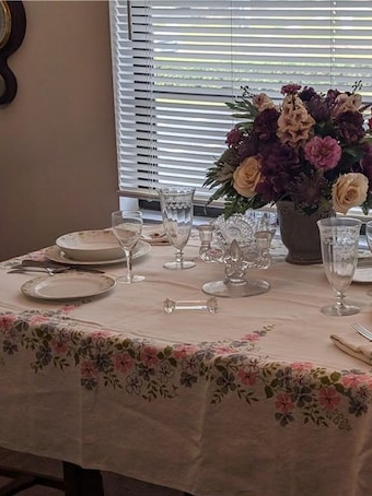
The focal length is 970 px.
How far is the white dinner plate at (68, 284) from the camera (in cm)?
204.9
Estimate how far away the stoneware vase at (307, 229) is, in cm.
216.8
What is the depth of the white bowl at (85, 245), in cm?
229.1
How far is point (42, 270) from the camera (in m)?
2.19
